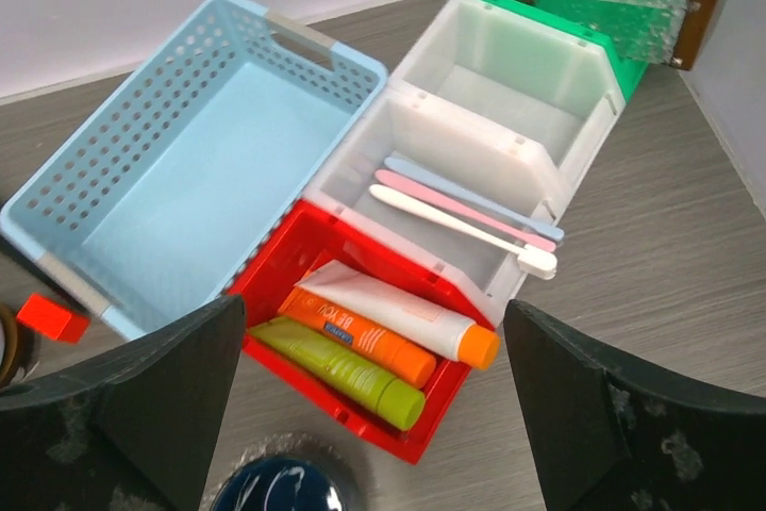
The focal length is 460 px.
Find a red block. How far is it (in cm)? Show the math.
Pixel: (44, 316)
Edges: (23, 306), (82, 334)
Span in the image = √((82 - 23)² + (334 - 306)²) = 65 px
Actual span ≈ 5.7 cm
Depth = focal length · actual span / span in the image = 460 · 5.7 / 65 = 40.3 cm
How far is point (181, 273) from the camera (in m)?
0.434
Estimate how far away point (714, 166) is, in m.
0.419
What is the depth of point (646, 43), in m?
0.393
